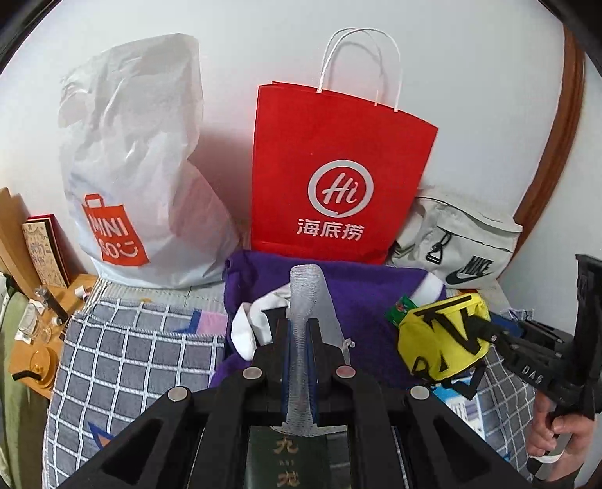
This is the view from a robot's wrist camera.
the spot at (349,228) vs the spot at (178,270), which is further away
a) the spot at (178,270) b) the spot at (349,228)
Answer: b
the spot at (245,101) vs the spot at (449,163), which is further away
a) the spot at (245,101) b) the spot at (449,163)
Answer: b
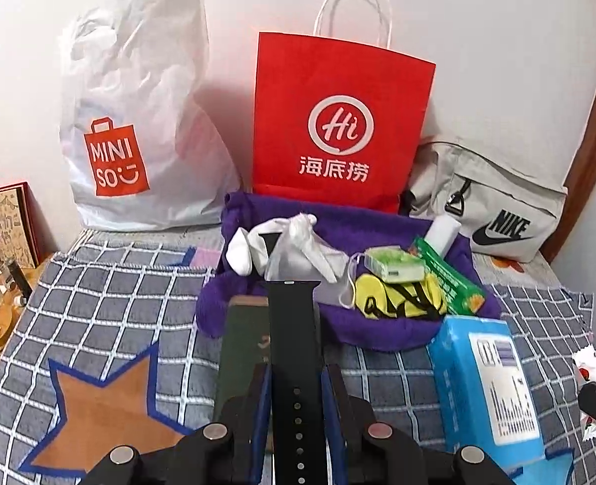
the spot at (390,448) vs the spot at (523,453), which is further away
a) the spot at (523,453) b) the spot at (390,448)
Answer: a
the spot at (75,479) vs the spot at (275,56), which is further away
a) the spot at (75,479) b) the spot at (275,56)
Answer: b
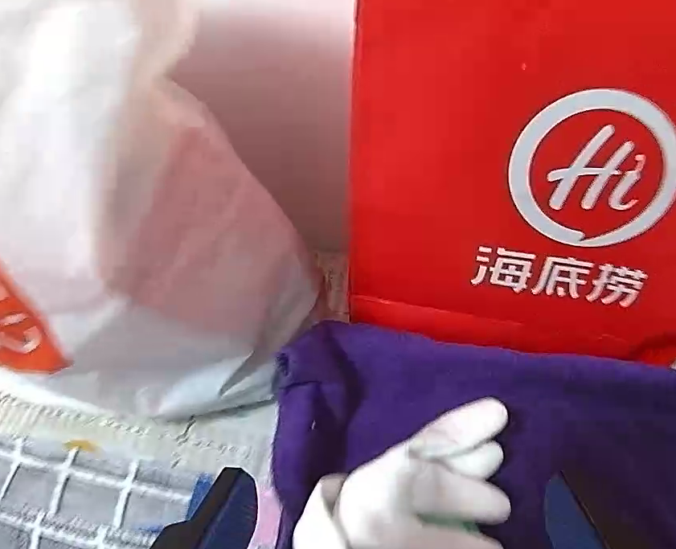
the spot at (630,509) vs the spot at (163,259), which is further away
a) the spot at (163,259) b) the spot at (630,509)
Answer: b
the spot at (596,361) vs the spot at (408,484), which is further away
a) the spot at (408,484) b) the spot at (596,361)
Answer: b
